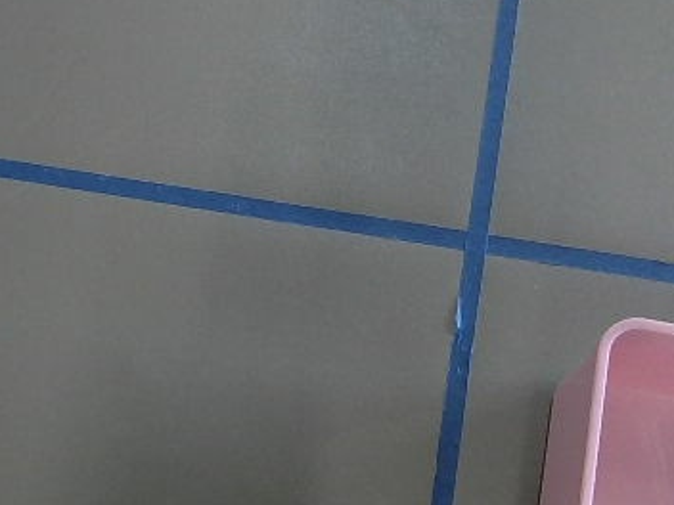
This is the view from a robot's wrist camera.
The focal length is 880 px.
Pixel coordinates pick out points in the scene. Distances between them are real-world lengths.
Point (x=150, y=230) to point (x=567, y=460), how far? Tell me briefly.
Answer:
Around 22.4 centimetres.
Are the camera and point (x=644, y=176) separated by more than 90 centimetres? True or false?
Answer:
false
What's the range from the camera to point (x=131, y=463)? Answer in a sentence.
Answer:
Its depth is about 41.4 centimetres.
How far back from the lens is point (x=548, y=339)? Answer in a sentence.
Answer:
That's 43.1 centimetres.
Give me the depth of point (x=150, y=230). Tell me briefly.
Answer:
About 44.2 centimetres.
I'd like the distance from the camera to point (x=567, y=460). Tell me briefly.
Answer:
35.5 centimetres.
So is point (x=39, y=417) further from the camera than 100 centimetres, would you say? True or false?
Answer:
false
